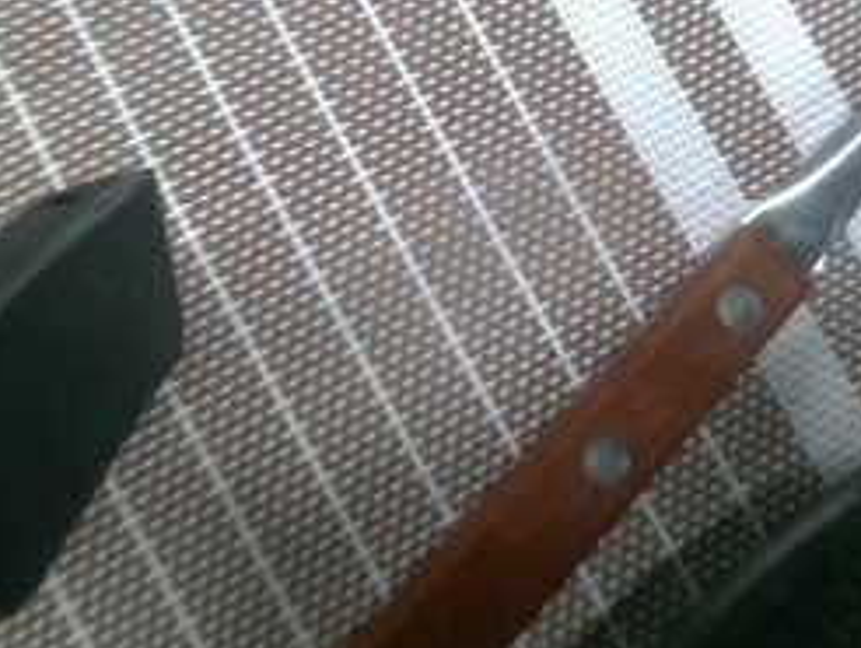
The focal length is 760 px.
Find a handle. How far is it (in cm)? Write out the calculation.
Pixel: (491, 576)
Endpoints: (531, 450), (611, 524)
Apparent span = √((611 − 531)² + (524 − 450)²) = 109 px
Actual span ≈ 1.2 cm
Depth = focal length × actual span ÷ apparent span = 760 × 1.2 ÷ 109 = 8.4 cm
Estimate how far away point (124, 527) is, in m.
0.102
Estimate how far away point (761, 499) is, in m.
0.109
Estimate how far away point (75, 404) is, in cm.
7.0
